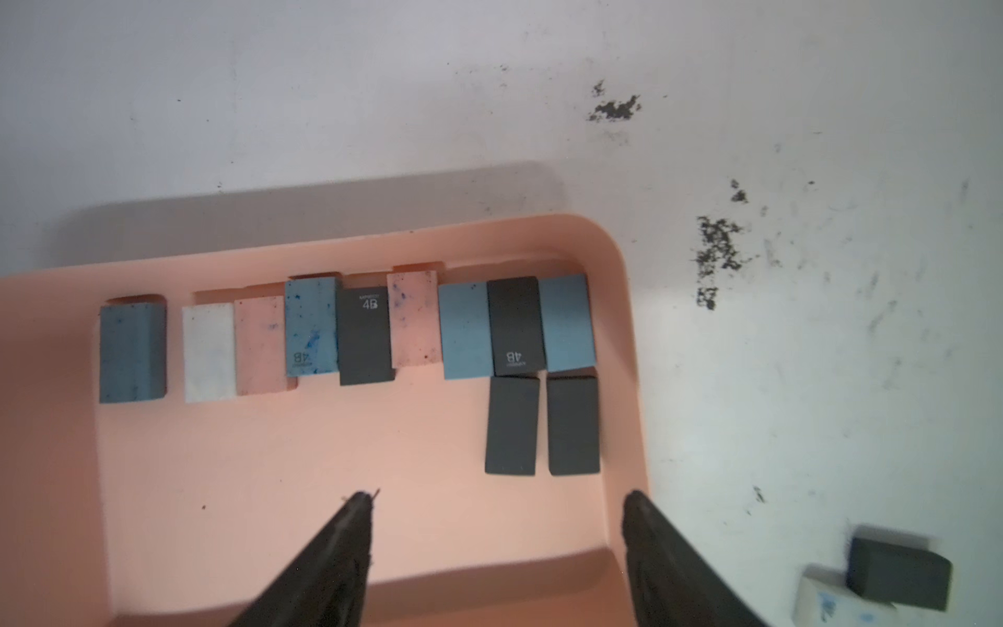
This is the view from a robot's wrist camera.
Suppose the dark eraser seen at 513,406 is centered in the frame; which way should the camera turn to center the blue-stained grey eraser seen at 133,325 instead, right or left?
Answer: left
Rotate this picture by 180°. Which side is the black eraser seen at 513,294 on relative to the blue-stained grey eraser seen at 133,325, left or right?
Answer: left
Turning the photo upside down by spinning it 180 degrees, on which side would the salmon-pink storage box seen at 168,499 appear, left or right?
Answer: right
